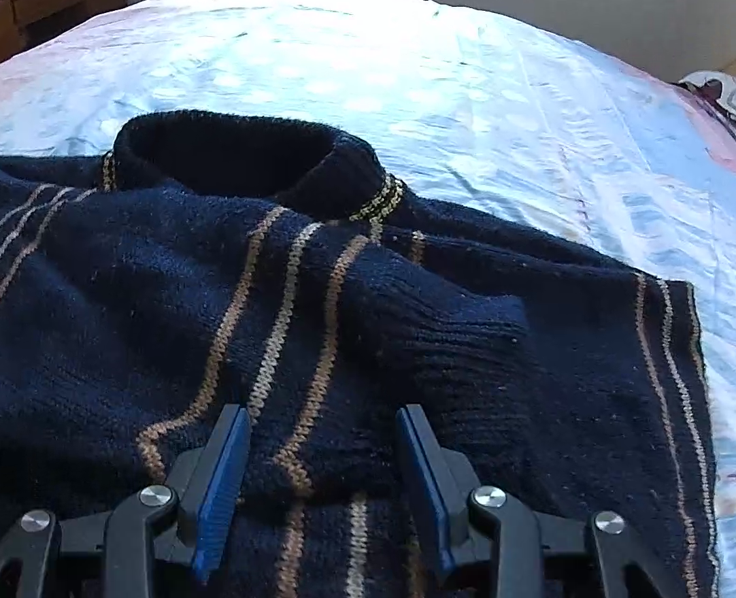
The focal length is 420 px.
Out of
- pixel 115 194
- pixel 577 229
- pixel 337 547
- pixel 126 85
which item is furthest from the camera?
pixel 126 85

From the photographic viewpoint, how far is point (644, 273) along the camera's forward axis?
6.83 inches

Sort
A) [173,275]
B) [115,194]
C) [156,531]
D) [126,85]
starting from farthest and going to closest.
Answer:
[126,85]
[115,194]
[173,275]
[156,531]

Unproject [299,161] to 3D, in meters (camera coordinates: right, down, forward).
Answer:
(-0.030, -0.061, 0.177)

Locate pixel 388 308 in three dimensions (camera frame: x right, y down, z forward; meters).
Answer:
(0.007, 0.003, 0.132)

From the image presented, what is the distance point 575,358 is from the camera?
14.2cm

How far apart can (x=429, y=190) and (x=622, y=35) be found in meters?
1.922

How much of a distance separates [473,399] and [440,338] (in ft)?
0.071

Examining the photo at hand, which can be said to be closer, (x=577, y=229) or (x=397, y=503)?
(x=397, y=503)

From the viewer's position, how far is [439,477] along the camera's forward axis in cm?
8.4

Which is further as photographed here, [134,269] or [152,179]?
[152,179]

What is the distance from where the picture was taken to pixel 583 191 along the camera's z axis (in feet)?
0.830

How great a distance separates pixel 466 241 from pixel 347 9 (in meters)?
0.605

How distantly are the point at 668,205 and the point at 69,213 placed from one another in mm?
404

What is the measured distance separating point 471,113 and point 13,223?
32.7 cm

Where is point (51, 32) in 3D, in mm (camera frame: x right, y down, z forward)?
(-1429, -1282, 1221)

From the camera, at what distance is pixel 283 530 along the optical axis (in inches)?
3.79

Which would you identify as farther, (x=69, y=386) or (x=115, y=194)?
(x=115, y=194)

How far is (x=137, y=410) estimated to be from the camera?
109mm

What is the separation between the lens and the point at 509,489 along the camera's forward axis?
0.353 ft

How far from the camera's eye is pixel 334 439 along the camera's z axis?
0.113 metres

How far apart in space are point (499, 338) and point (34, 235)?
20.4 centimetres

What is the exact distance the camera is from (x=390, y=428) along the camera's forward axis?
11.8 centimetres
